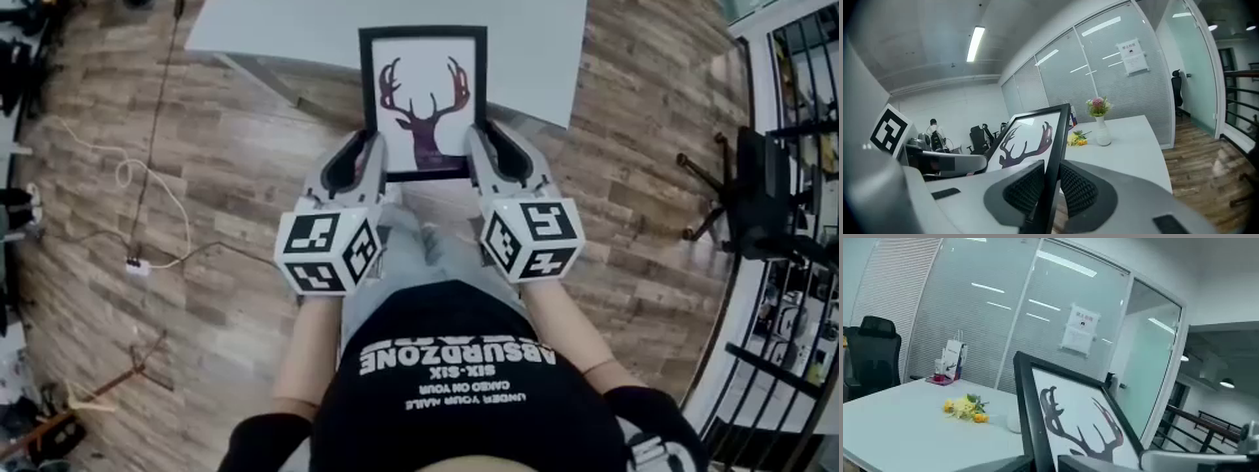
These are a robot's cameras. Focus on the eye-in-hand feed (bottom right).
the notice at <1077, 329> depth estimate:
6 feet
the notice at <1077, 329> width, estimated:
1 foot
